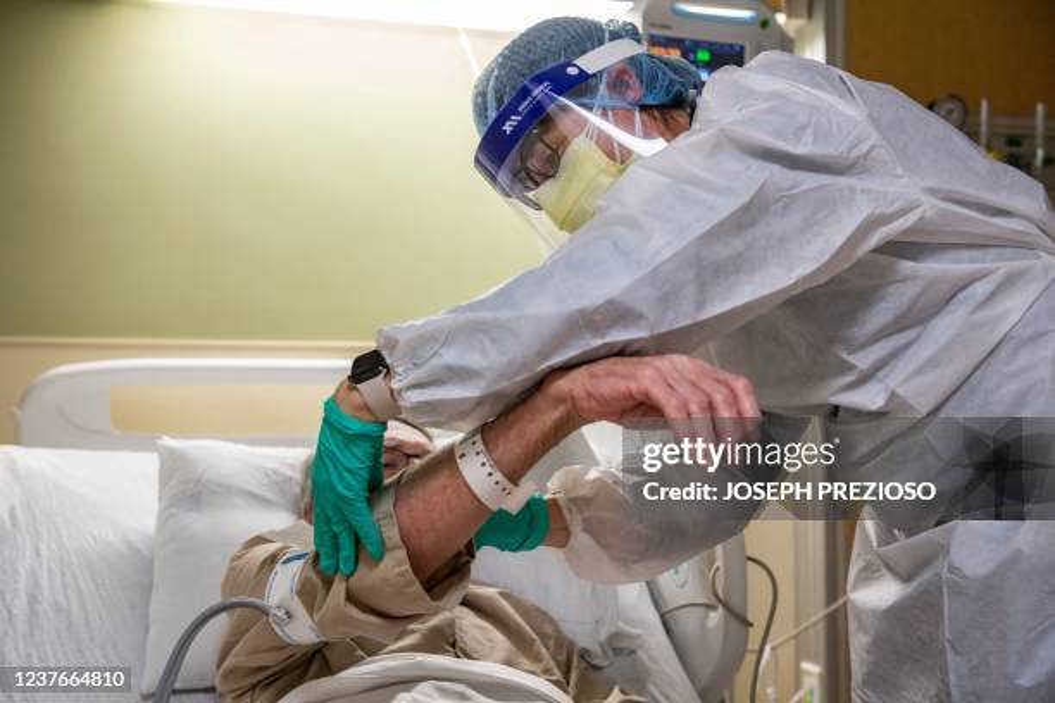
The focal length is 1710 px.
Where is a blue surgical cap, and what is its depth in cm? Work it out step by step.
Position in the image: (571, 49)
Endpoints: (483, 69), (688, 62)
Size in pixels = √((688 - 483)² + (69 - 62)²) = 205 px
Actual size ≈ 23.5 cm
Depth = focal length · actual size / size in pixels = 1710 · 23.5 / 205 = 196.0 cm
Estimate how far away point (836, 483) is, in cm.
158.3
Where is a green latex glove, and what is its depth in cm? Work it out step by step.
Position in the image: (345, 490)
Endpoints: (335, 400), (343, 574)
Size in pixels = √((343 - 335)² + (574 - 400)²) = 174 px
Actual size ≈ 17.3 cm
Depth = focal length · actual size / size in pixels = 1710 · 17.3 / 174 = 170.0 cm
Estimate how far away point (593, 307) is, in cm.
158.7
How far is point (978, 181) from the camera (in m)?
1.78
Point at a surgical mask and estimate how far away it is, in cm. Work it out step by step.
Position in the image: (578, 185)
Endpoints: (554, 223), (600, 149)
Size in pixels = √((600 - 554)² + (223 - 149)²) = 87 px
Actual size ≈ 9.5 cm
Depth = focal length · actual size / size in pixels = 1710 · 9.5 / 87 = 186.7 cm
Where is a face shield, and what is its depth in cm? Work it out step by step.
Position in the image: (568, 140)
Endpoints: (518, 211), (635, 42)
Size in pixels = √((635 - 518)² + (211 - 42)²) = 206 px
Actual size ≈ 22.3 cm
Depth = focal length · actual size / size in pixels = 1710 · 22.3 / 206 = 185.1 cm
